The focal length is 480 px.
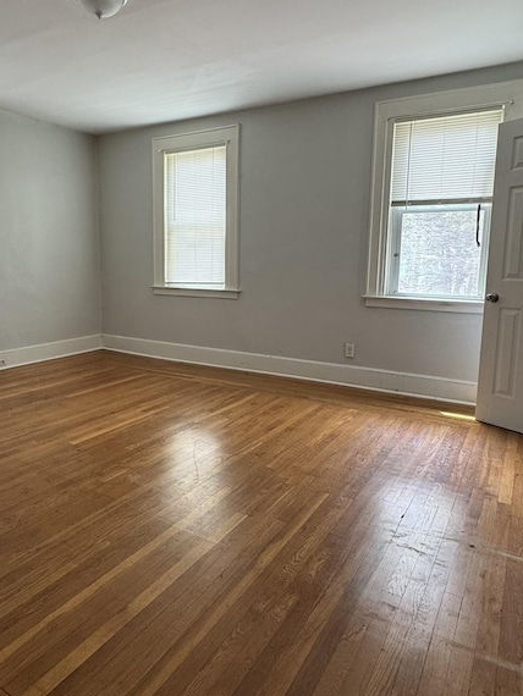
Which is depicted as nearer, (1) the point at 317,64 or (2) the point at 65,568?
(2) the point at 65,568

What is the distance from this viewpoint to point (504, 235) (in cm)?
348

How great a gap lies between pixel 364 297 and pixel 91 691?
3.73m

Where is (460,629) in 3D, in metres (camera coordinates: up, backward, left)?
(-0.91, -1.64, -0.63)

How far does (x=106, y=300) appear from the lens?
240 inches

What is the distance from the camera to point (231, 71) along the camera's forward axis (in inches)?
147

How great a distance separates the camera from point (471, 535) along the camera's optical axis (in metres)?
2.20

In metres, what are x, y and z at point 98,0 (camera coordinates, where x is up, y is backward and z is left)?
(1.88, -2.45, 0.88)

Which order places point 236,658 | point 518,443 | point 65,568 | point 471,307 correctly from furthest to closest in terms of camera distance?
point 471,307 > point 518,443 > point 65,568 > point 236,658

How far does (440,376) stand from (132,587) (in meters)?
3.28

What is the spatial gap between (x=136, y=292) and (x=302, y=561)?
450 centimetres

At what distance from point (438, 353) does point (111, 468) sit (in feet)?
9.48

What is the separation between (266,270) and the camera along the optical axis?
4.91 meters

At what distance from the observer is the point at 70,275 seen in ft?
18.5

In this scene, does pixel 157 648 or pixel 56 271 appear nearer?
pixel 157 648

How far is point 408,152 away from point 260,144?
1439 mm

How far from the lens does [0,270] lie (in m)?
4.85

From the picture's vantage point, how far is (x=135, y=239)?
5.69 metres

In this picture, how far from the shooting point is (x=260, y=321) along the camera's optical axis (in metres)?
5.04

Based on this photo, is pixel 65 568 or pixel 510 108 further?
pixel 510 108

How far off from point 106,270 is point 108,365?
1.44 m

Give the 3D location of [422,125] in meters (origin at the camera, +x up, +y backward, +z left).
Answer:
(1.87, -4.06, -1.32)

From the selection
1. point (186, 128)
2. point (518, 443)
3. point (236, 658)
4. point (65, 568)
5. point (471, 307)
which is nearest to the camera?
point (236, 658)
